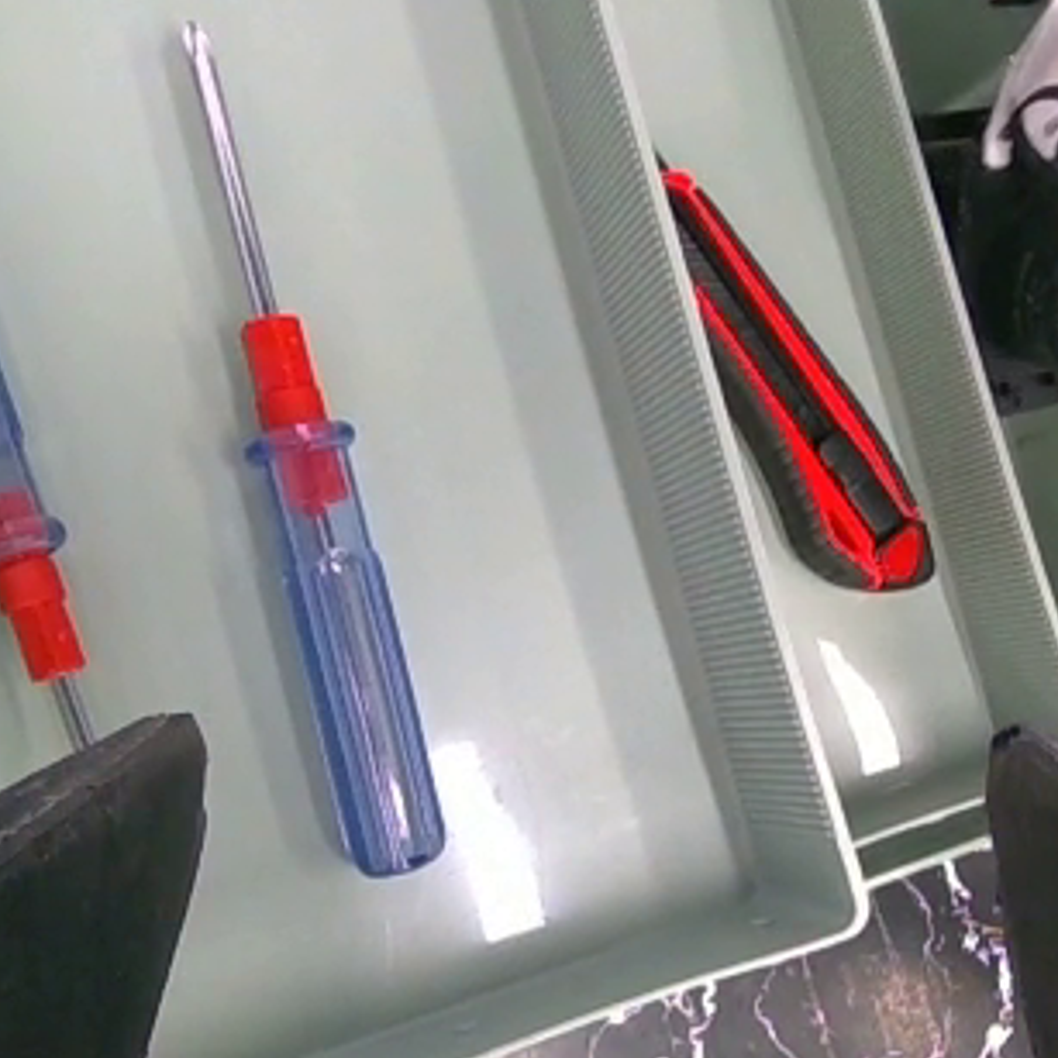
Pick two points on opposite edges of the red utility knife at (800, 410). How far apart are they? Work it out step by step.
True size ≈ 13.5 cm
Edge pixels: (691, 176), (884, 588)
Size in pixels = √((884 - 691)² + (588 - 176)²) = 455 px
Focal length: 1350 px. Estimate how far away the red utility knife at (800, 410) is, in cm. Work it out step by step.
Distance from the camera = focal length × true size / size in pixels = 1350 × 13.5 / 455 = 40.1 cm
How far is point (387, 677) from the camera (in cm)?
28.0
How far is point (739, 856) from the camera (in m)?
0.32
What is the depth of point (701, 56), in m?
0.42
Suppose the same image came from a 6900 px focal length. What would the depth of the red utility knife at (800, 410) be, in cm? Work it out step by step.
Distance from the camera = focal length × true size / size in pixels = 6900 × 13.5 / 455 = 204.7 cm
